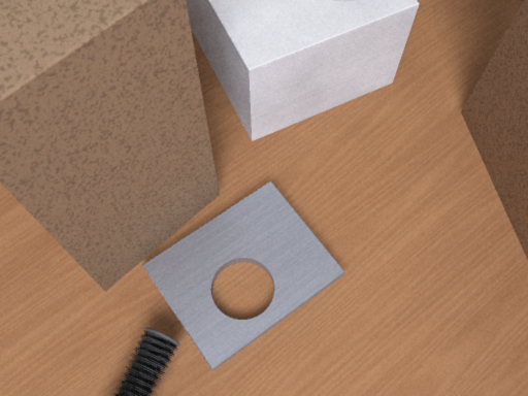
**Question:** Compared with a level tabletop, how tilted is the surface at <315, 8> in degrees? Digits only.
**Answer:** 0

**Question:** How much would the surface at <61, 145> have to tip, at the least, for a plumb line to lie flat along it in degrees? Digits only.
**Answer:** 0

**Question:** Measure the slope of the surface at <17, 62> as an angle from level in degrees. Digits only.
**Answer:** 0

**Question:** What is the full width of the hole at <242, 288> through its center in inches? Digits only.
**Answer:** 1.3

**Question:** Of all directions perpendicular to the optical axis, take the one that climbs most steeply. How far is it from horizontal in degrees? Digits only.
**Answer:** 25

